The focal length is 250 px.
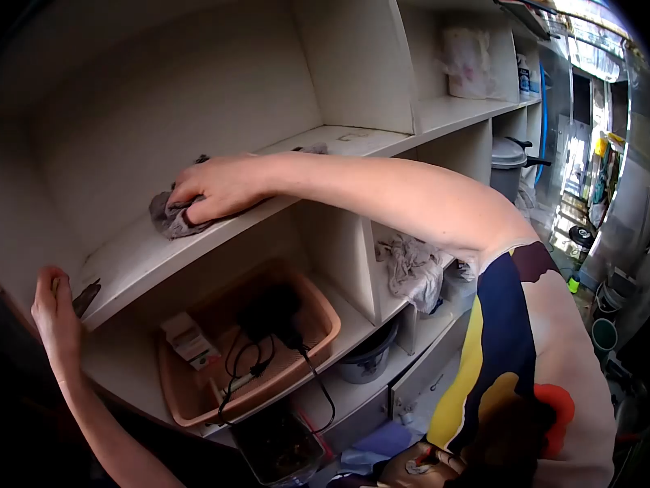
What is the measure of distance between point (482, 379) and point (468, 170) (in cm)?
59.3

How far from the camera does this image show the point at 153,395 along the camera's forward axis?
1.079 feet

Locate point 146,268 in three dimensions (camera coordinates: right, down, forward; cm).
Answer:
(-19.1, 2.4, 21.8)

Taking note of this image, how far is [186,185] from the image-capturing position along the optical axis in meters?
0.239

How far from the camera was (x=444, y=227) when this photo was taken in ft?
0.650

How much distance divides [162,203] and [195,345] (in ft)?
1.153

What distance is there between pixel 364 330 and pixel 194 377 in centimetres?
41.9

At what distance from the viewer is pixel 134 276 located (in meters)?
0.214

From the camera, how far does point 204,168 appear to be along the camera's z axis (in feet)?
0.786

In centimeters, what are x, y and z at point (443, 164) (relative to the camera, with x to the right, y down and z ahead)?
(32.6, -22.1, 60.9)

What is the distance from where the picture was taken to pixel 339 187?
0.212 m

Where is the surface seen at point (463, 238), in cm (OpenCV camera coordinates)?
(12.1, -0.6, 19.6)

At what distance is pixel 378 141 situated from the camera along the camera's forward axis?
35.3 centimetres

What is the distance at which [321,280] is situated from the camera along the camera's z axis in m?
0.683

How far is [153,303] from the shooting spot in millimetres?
434
